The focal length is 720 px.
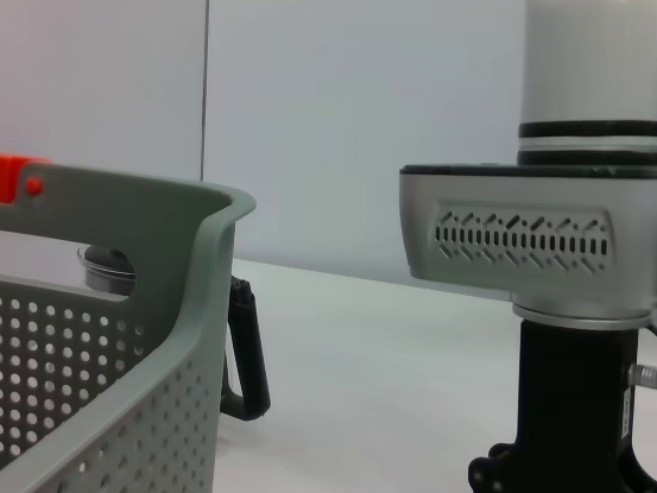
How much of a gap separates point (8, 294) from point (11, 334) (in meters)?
0.021

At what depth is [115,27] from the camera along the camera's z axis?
0.716m

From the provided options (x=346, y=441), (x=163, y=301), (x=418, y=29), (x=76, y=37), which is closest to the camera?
(x=163, y=301)

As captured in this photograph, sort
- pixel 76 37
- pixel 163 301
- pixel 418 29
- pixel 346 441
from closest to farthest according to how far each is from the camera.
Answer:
pixel 163 301, pixel 346 441, pixel 76 37, pixel 418 29

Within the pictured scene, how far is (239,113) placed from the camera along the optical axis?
0.861 m

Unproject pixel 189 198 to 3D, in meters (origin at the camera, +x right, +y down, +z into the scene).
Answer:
(-0.063, -0.021, 0.325)

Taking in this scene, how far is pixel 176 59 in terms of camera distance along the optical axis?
0.831 metres

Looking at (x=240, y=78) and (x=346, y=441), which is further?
(x=240, y=78)

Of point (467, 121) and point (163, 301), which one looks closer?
point (163, 301)

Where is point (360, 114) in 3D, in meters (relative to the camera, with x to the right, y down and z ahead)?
(0.037, -0.152, 0.833)

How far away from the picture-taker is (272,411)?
0.526m

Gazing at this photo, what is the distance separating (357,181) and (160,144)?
234 mm

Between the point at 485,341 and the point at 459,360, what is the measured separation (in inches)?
2.45

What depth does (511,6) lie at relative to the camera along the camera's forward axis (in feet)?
2.545

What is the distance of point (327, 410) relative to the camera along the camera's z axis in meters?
0.534

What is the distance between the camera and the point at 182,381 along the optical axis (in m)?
0.258

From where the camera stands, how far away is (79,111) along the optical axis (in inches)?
26.51

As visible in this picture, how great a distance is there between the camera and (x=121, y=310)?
1.149ft

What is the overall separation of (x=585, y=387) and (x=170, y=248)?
0.186 meters

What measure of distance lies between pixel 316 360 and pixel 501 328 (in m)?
0.219

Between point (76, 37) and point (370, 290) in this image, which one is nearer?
point (76, 37)

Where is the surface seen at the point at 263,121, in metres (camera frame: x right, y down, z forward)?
(-0.078, -0.149, 0.857)

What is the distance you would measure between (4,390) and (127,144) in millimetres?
444
